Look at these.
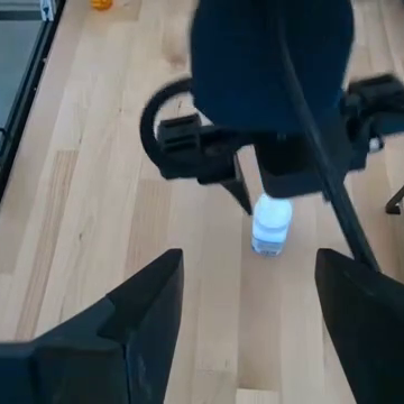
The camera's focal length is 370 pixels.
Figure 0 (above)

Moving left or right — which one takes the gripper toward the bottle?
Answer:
right
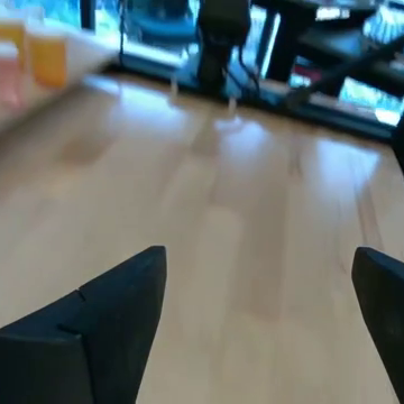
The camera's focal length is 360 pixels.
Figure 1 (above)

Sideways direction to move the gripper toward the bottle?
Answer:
left
